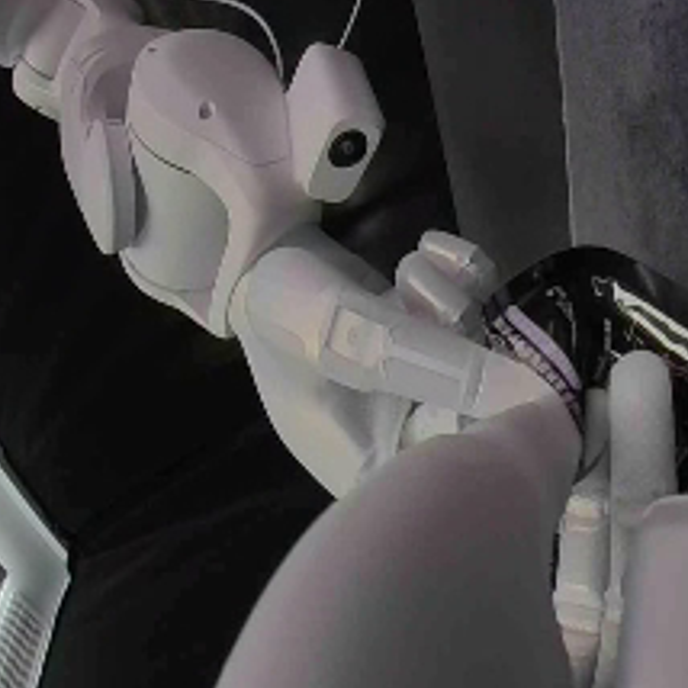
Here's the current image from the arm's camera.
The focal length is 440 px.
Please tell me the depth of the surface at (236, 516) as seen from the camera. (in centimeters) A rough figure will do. roughly 120cm
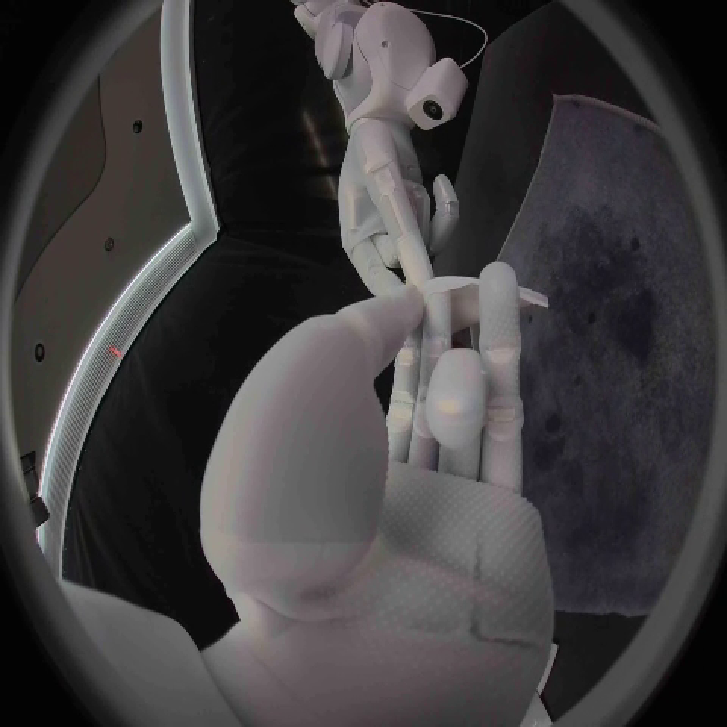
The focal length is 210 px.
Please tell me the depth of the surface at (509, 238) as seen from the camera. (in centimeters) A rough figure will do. roughly 21cm
